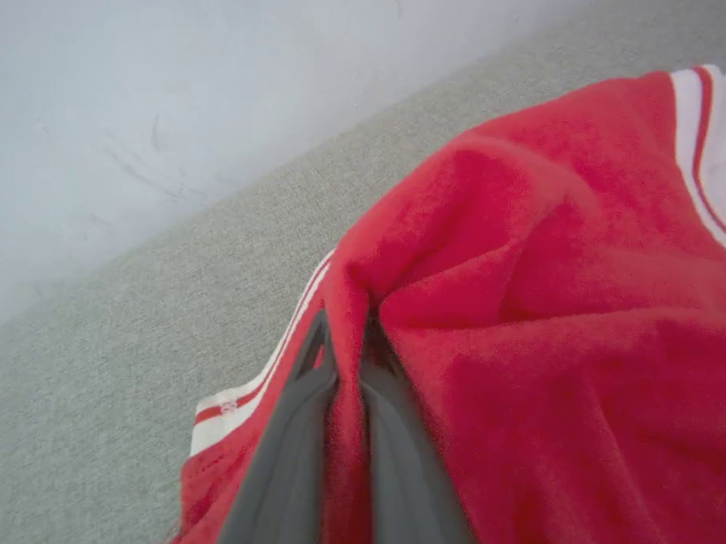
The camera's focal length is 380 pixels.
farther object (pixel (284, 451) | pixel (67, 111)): pixel (67, 111)
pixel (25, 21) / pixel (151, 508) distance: 29.6 centimetres
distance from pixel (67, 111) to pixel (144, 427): 25.2 centimetres
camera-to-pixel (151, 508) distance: 14.1 centimetres
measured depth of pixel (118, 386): 18.2 centimetres
